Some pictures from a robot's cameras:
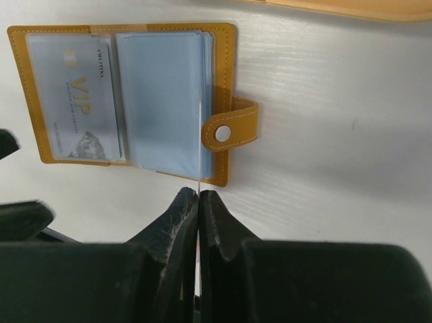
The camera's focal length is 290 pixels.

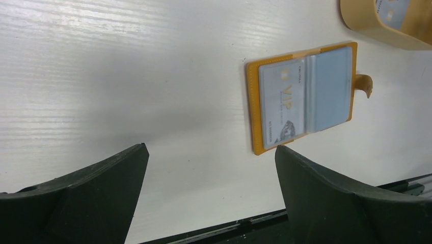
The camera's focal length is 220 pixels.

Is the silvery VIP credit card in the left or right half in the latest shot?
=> Right
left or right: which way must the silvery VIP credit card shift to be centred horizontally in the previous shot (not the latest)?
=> Right
